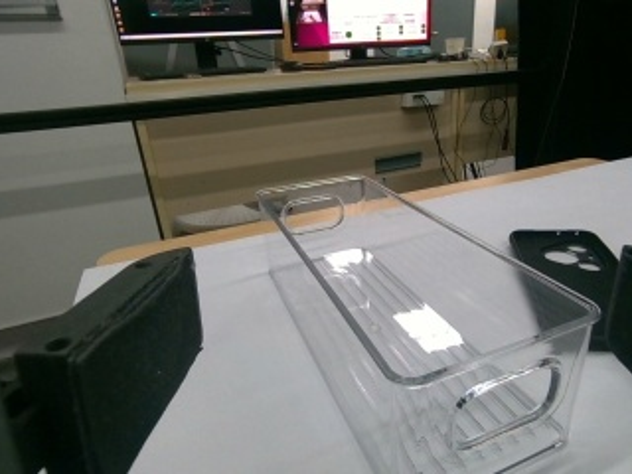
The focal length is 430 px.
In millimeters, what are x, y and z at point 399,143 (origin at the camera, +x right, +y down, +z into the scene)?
(337, -374, 1684)

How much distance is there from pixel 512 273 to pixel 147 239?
140.3cm

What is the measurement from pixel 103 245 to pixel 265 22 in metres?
1.05

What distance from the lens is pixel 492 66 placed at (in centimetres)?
169.1

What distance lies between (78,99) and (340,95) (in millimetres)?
727

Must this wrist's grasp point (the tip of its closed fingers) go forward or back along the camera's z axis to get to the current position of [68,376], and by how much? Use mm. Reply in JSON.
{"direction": "back", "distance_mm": 54}

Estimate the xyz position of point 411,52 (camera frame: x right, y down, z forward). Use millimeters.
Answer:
(440, -844, 1919)

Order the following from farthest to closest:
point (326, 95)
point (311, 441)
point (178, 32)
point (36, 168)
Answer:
point (178, 32)
point (36, 168)
point (326, 95)
point (311, 441)

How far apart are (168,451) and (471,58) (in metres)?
1.92

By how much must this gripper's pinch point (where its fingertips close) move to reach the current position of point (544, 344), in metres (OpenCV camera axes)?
(0.068, 0.034, 0.046)

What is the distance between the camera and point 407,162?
1.73m

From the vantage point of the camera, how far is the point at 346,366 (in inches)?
8.44

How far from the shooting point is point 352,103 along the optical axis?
1560mm

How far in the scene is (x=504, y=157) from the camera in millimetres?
1893

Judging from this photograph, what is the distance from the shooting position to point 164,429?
9.17 inches

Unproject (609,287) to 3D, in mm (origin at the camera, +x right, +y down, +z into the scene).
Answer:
(227, 39, 310)

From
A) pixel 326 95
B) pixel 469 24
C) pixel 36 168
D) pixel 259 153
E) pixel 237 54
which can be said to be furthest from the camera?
pixel 469 24

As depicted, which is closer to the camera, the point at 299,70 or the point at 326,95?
the point at 326,95

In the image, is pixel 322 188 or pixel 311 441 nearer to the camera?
pixel 311 441

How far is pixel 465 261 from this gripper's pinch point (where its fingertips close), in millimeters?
158

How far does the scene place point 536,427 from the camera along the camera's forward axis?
188 mm

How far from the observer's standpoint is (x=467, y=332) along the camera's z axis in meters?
0.27

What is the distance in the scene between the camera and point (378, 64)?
1.76 metres

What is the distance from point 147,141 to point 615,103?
1604mm

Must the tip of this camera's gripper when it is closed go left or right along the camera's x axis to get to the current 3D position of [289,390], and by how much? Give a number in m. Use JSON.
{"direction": "left", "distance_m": 0.035}

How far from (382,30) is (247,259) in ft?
5.63
